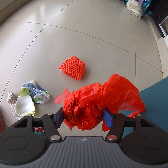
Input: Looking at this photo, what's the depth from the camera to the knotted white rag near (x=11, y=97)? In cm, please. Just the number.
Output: 29.7
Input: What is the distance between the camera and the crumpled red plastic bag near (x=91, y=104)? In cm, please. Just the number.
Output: 11.8
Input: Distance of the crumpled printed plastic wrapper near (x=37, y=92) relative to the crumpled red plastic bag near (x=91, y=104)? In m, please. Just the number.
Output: 0.255
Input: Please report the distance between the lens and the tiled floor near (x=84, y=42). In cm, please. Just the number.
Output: 48.0
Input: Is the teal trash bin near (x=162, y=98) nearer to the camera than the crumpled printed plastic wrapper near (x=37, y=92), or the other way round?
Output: teal trash bin
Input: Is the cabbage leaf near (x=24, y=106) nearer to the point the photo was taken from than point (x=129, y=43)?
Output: Yep.
